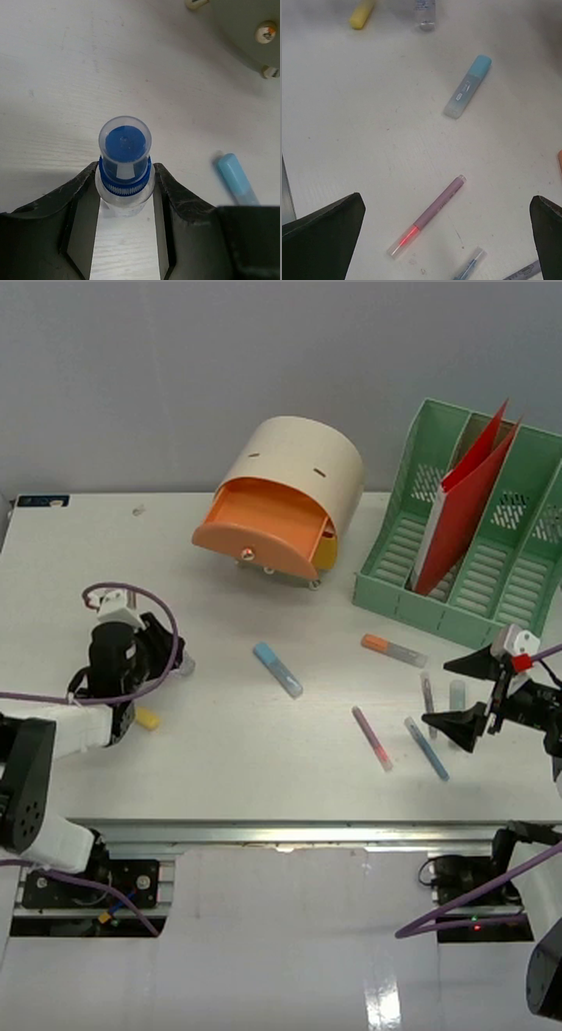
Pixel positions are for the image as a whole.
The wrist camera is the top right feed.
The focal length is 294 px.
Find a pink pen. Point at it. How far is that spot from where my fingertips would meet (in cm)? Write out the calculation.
Where the fingertips would meet: at (445, 202), depth ≈ 14.9 cm
Pink pen: at (428, 213), depth ≈ 32.4 cm
Forward = object depth − fingertip depth = 32.4 − 14.9 = 17.5 cm
Right of the fingertips ≈ -2.6 cm
Down from the fingertips ≈ 3.2 cm
Distance = √(forward² + right² + down²) = √(17.5² + (-2.6)² + 3.2²) = 18.0 cm
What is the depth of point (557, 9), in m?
0.530
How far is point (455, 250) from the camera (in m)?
0.311
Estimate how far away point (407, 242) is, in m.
0.311
